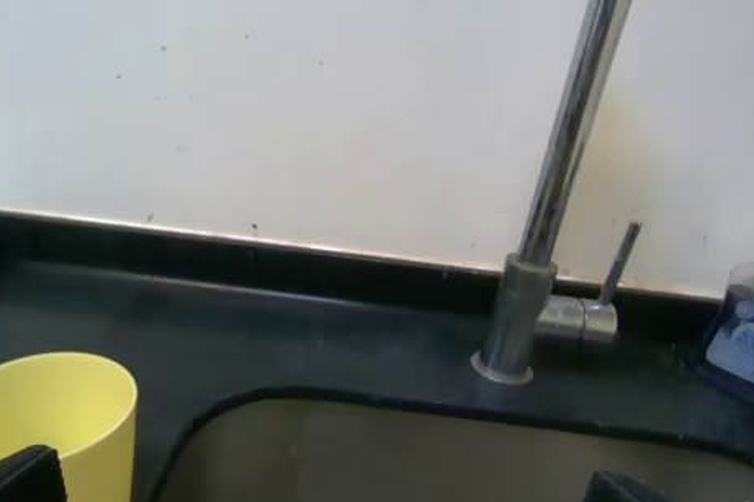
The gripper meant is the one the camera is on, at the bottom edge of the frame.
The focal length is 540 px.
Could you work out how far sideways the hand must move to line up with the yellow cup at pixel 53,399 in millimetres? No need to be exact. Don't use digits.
One hundred thirty-nine millimetres to the left.
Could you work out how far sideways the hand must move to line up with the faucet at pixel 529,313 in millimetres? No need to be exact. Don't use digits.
One hundred fifty-five millimetres to the right.
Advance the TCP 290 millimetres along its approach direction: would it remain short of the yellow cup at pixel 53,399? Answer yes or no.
No.
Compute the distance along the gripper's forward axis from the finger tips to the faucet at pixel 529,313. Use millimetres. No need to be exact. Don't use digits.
Two hundred ninety-four millimetres.
